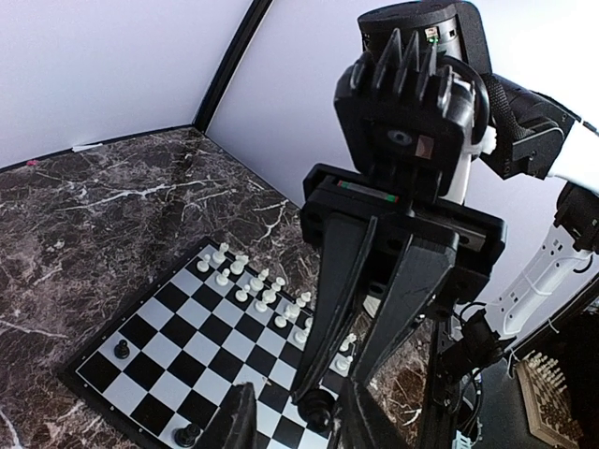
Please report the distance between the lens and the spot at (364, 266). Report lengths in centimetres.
about 13.2 cm
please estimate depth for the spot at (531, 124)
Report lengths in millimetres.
about 166 mm
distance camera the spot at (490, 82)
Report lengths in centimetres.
about 16.1 cm
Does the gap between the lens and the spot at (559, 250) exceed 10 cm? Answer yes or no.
yes
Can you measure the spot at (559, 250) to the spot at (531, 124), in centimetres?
about 27.6 cm
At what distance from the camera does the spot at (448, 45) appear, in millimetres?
about 141 mm
